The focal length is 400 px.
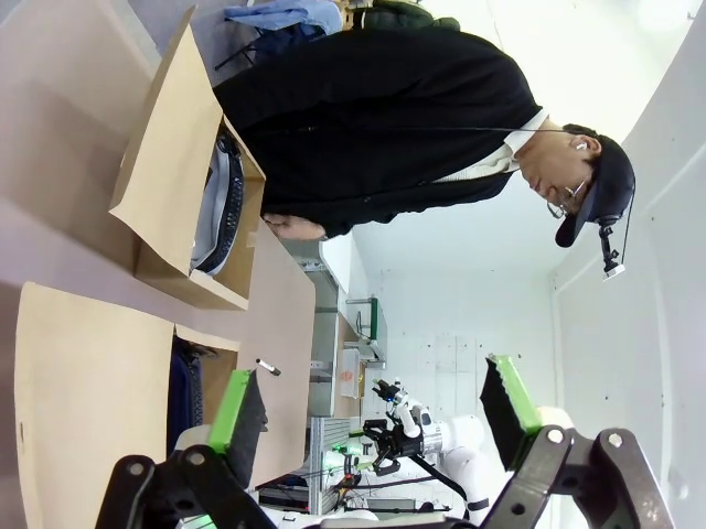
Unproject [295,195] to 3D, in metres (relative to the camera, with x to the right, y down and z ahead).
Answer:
(-0.118, -0.153, 0.805)

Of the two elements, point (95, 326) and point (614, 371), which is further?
point (614, 371)

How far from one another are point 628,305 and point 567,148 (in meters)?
2.21

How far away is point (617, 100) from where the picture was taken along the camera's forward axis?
7.068 ft

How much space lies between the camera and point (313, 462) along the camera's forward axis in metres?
1.97

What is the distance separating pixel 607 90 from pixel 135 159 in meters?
2.86

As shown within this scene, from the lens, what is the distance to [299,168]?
74.4 cm

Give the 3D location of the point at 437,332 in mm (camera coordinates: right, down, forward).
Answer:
(817, 599, 3779)

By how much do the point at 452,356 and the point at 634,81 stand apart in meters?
2.83

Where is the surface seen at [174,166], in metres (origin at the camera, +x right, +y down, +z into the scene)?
(-0.189, -0.110, 0.387)

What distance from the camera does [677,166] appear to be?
1699mm

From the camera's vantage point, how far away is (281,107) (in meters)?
0.63

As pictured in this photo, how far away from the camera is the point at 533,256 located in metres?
3.58

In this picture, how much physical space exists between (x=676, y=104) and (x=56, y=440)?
2.78 m

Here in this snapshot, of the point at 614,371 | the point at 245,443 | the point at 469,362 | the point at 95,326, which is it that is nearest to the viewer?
the point at 245,443

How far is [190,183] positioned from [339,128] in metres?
0.33

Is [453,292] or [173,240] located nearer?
[173,240]

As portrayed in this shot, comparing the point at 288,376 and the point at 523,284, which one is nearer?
the point at 288,376

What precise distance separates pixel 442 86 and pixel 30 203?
0.60m

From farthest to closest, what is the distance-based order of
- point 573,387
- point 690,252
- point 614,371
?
point 573,387 > point 614,371 > point 690,252

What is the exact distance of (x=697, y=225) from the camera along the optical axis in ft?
5.05

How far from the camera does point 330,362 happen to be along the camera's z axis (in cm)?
213.0

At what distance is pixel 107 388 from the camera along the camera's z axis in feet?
0.99
